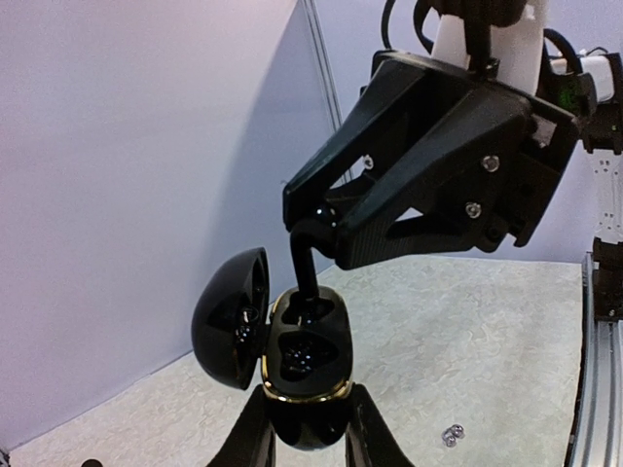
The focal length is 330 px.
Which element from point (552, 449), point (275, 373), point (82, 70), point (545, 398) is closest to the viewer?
point (275, 373)

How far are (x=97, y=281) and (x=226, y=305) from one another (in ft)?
2.025

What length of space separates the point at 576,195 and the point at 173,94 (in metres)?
0.981

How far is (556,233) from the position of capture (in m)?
0.692

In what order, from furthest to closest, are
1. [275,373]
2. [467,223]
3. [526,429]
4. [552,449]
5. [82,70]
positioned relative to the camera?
[82,70], [526,429], [552,449], [467,223], [275,373]

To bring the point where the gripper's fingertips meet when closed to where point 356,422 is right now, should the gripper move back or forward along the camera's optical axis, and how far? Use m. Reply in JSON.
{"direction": "back", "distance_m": 0.019}

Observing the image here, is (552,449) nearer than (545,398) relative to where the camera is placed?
Yes

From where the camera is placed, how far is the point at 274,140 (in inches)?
34.43

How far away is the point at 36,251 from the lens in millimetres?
464

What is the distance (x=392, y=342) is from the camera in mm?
570

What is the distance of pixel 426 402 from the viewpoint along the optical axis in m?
0.409

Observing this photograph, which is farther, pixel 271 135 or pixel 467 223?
pixel 271 135

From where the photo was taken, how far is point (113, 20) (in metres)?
0.521

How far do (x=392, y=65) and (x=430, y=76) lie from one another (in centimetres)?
1.6

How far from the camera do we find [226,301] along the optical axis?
0.268 feet

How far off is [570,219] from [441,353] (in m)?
0.518

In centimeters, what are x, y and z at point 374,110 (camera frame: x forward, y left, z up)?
(10.6, -2.2, 4.0)

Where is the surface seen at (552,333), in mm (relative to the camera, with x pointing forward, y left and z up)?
(447, -420, -180)

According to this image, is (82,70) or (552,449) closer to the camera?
(552,449)

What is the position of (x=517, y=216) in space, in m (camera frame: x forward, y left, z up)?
(0.122, -0.088, 0.005)

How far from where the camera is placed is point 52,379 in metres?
0.465

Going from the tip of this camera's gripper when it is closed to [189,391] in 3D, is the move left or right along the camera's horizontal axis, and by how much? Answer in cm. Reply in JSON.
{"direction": "left", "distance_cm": 22.1}

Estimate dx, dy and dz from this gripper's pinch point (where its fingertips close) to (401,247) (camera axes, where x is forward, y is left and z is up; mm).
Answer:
(9, -29, 47)

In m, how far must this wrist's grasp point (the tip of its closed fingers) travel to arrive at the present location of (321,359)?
0.021

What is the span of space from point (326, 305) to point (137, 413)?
0.582 meters

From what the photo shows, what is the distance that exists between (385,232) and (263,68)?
0.874m

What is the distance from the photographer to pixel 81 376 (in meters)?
0.510
